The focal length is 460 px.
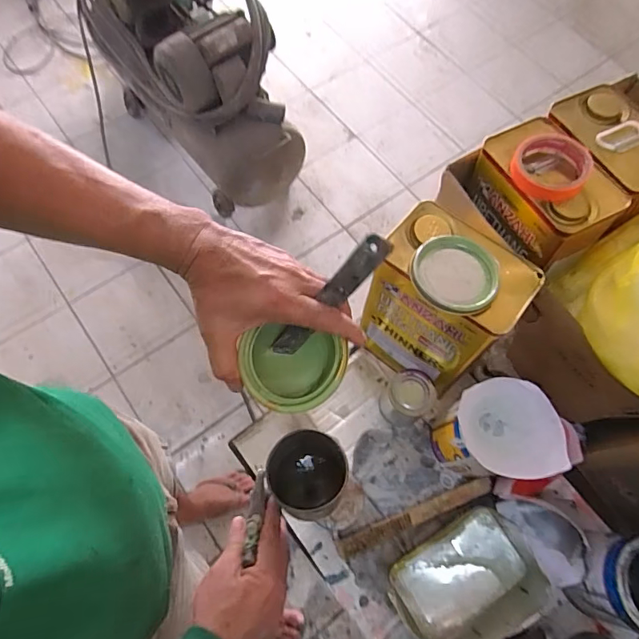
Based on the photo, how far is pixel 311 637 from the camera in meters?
1.181

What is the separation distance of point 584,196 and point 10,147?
57.7cm

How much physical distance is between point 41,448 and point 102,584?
0.307ft

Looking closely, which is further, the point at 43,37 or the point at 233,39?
the point at 43,37

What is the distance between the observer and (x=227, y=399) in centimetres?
139.7

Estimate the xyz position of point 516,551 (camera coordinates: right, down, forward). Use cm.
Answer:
(25.6, 30.0, 59.4)

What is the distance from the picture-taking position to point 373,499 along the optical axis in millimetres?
637

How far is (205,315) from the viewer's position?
0.381 m

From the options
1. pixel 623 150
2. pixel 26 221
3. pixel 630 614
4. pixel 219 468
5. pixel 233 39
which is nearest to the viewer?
pixel 26 221

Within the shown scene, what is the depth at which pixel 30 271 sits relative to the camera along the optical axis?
5.142ft

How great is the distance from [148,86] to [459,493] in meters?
1.463

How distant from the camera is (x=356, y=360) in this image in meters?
0.714

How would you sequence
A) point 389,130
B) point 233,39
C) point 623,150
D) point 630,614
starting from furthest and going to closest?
point 389,130
point 233,39
point 623,150
point 630,614

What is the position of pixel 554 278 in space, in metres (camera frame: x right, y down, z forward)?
(0.317, -0.056, 0.618)

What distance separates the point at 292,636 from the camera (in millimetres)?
1144

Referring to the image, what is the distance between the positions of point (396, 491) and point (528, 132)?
1.660ft

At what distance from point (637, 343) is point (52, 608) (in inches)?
21.02

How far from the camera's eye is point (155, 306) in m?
1.490

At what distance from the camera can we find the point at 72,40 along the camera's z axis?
6.777 ft

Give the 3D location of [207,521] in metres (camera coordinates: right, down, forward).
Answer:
(-0.299, 0.541, 1.227)

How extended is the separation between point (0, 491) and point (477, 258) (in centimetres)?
46.5

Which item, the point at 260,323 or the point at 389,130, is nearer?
the point at 260,323

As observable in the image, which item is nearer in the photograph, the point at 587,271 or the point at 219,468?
the point at 587,271
